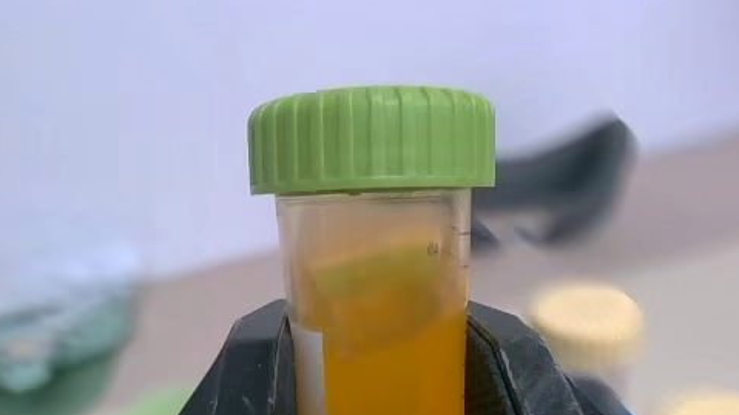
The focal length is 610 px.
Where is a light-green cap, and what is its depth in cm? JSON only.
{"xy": [344, 141], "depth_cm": 7.0}
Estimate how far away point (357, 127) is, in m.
0.070
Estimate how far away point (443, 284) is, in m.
0.076
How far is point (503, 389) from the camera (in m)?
0.070
